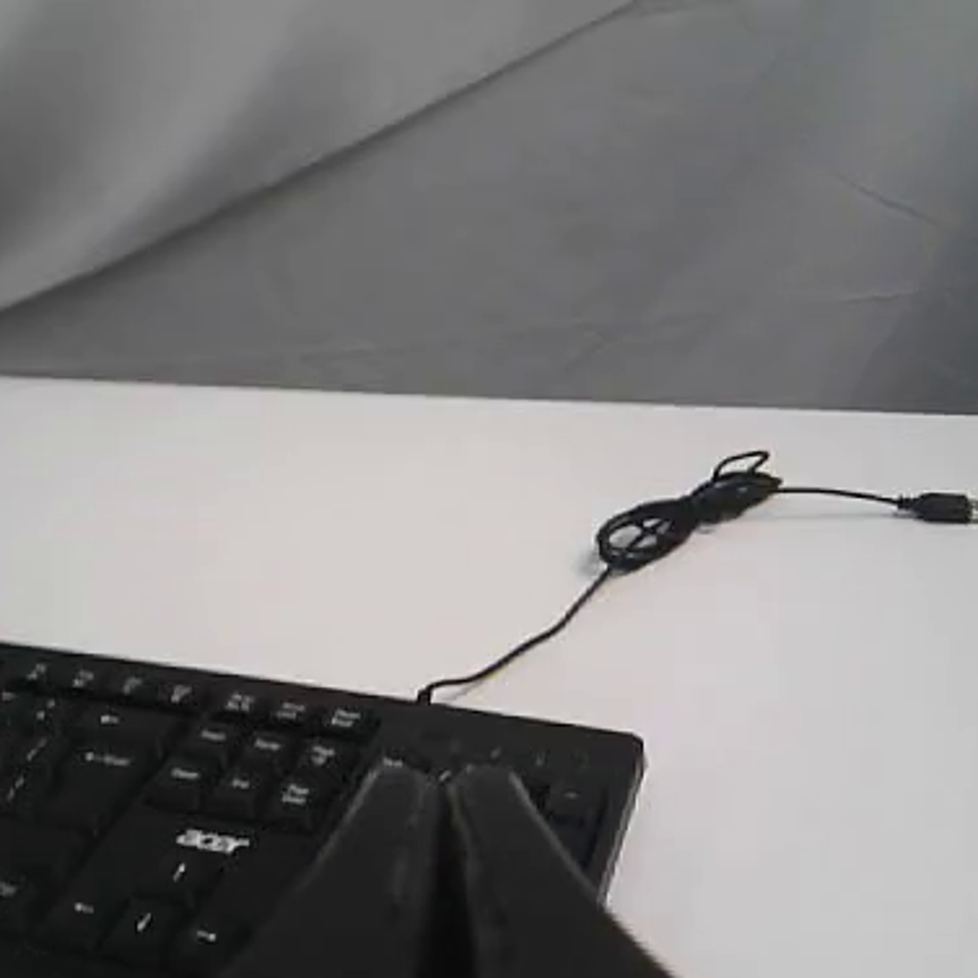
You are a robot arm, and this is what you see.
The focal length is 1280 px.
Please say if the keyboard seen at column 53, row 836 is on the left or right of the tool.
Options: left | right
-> left
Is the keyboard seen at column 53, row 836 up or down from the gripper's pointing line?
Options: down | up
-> down
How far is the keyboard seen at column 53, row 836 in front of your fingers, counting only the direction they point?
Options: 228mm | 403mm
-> 228mm
